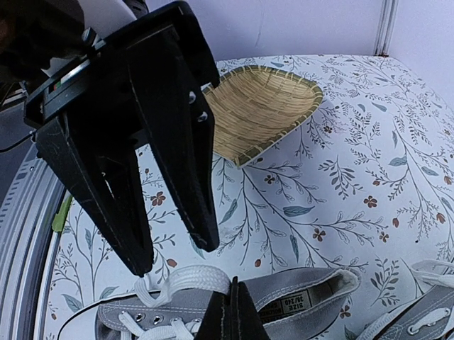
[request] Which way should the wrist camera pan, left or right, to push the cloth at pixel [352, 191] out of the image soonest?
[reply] Left.
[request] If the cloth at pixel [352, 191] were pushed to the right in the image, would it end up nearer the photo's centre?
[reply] No.
